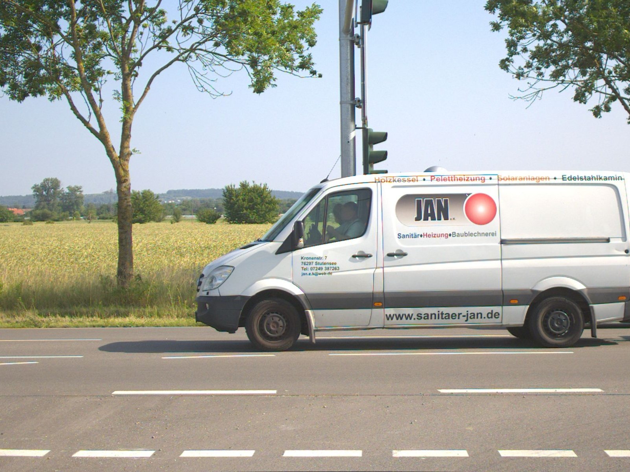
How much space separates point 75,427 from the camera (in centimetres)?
1023

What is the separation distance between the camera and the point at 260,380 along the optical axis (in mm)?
13690

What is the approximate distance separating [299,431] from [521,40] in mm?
26480

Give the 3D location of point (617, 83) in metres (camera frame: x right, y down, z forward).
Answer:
(8.29, -4.14, 36.81)

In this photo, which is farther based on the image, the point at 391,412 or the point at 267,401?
the point at 267,401

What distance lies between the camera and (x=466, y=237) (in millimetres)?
17186

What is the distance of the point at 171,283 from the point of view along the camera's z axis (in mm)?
33048

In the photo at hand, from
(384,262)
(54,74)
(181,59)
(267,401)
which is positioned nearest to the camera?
(267,401)

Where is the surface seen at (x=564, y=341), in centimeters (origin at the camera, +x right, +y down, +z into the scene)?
(321, 134, 1729)

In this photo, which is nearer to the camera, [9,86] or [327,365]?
[327,365]

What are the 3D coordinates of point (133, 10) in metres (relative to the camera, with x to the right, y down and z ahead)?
(-4.85, -5.97, 36.08)

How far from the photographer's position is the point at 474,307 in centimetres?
1716

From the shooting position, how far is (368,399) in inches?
472

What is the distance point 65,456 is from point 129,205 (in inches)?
959

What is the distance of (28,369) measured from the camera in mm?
14842

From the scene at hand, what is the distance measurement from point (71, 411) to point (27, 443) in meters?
1.60

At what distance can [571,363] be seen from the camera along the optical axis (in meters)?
15.3

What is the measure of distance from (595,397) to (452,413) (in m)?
1.78

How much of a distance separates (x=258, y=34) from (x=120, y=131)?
442cm

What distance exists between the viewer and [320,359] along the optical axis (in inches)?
632

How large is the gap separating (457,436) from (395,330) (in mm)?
7474

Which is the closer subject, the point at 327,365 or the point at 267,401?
the point at 267,401

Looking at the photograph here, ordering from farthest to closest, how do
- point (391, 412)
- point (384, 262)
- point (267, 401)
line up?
point (384, 262), point (267, 401), point (391, 412)
